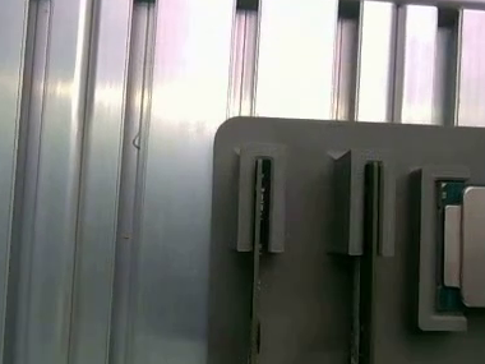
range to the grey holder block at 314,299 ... 18 centimetres
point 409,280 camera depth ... 18 centimetres
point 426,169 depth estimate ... 18 centimetres
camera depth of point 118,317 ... 18 centimetres
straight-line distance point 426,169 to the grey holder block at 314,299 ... 6 centimetres
